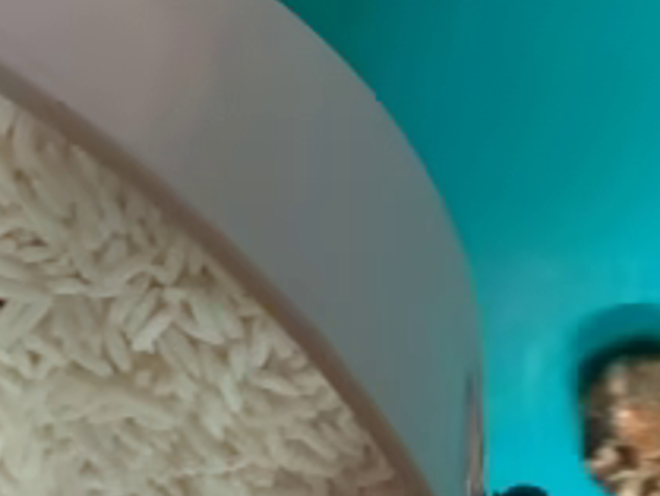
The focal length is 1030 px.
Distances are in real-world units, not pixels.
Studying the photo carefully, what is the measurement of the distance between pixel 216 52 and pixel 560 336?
0.164 m

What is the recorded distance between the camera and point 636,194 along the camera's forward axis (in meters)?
0.220

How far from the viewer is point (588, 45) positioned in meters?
0.206

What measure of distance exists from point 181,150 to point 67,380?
2.33 inches

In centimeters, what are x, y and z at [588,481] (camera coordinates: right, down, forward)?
(6.6, 5.9, 25.7)

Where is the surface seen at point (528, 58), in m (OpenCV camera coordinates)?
(0.042, -0.040, 0.210)

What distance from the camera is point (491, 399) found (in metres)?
0.249

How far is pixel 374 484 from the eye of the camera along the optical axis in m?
0.120

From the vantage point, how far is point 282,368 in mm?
120

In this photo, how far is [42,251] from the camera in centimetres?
12.1

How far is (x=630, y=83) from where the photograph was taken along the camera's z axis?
20.9cm

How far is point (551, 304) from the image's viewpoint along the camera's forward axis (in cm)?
23.6

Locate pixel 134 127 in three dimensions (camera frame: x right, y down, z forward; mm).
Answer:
(-14, -9, 76)

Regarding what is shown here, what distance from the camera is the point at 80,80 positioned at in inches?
2.99
